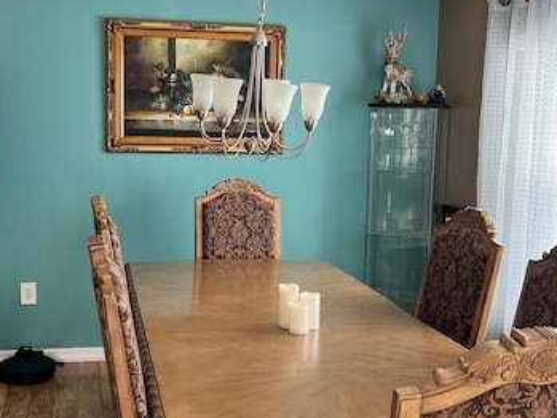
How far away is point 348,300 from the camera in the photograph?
293 cm

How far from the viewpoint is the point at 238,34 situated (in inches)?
170

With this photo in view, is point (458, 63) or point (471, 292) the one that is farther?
point (458, 63)

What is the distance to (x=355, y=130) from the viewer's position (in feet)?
15.1

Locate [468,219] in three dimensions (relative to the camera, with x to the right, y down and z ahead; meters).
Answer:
(0.76, 0.04, 2.96)

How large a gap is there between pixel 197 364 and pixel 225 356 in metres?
0.11

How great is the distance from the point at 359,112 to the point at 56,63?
1876 millimetres

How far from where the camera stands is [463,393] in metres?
1.15

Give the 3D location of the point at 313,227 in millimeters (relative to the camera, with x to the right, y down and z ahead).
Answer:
(220, 116, 4636)

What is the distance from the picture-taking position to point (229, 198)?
3.78m

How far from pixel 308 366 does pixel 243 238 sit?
1.69 metres

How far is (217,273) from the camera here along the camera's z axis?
3.35 m

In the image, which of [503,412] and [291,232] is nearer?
[503,412]

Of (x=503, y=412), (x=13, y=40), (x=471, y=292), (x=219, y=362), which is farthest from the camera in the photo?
(x=13, y=40)

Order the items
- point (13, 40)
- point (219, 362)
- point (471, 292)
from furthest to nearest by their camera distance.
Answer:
point (13, 40)
point (471, 292)
point (219, 362)

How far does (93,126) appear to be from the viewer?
4196 mm

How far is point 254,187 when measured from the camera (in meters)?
3.84

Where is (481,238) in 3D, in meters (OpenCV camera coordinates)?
(0.78, 0.11, 2.83)

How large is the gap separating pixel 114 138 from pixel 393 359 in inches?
99.5

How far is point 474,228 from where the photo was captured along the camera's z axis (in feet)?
9.49

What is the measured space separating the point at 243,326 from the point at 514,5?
2.35 metres

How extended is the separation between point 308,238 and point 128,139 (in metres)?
1.30

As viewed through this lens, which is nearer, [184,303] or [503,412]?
[503,412]
